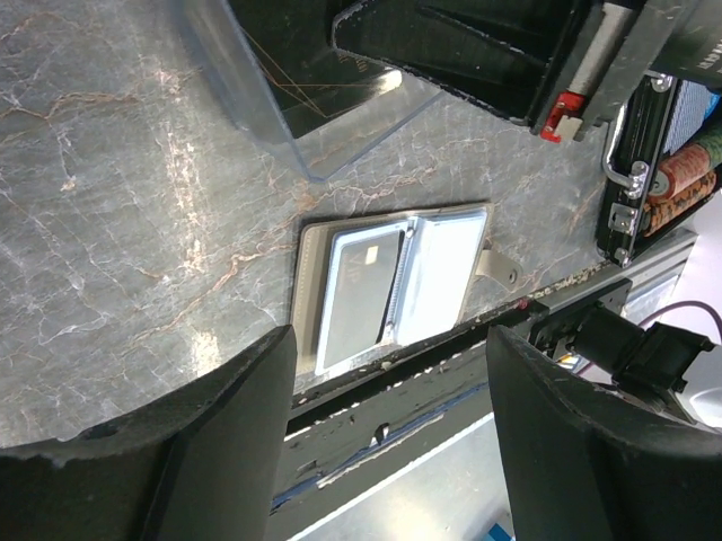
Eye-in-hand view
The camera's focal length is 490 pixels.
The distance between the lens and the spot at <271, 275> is 0.27 meters.
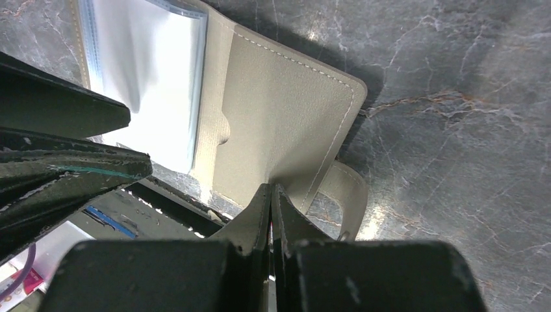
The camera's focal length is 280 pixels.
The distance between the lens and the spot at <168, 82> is 0.14 meters.
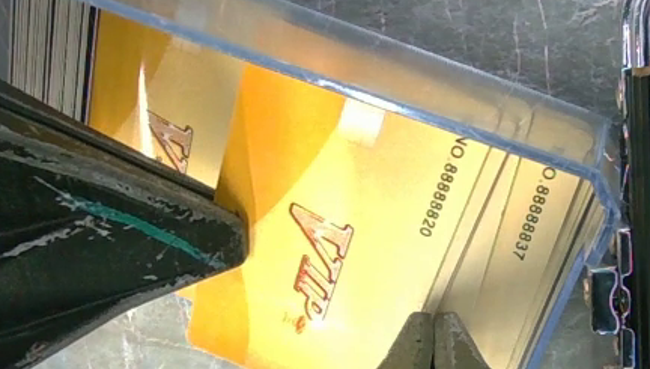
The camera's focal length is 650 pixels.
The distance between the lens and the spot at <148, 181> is 0.14 meters.
